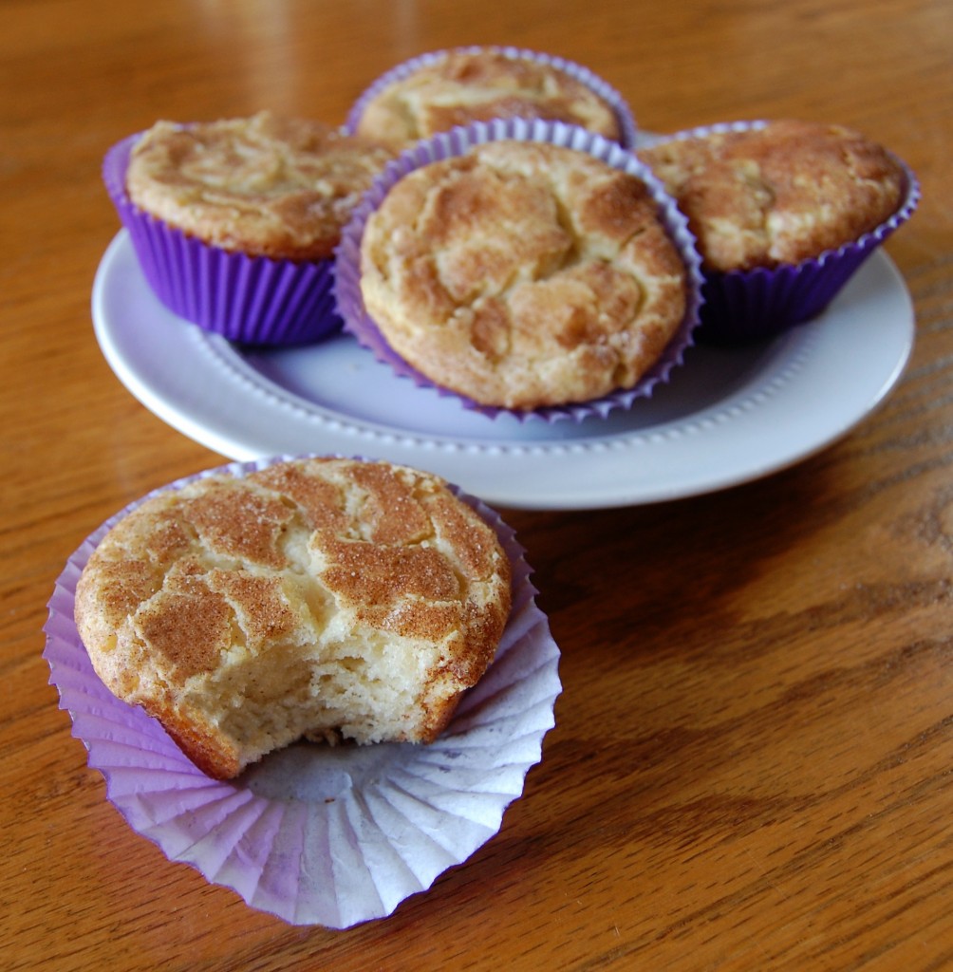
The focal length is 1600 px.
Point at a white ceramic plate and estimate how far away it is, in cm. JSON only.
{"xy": [507, 452], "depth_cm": 32.3}
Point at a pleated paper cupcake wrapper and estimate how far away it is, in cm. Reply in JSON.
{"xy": [324, 792], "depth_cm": 27.2}
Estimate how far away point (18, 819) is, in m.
0.267
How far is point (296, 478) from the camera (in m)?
0.291
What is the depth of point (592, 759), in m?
0.278
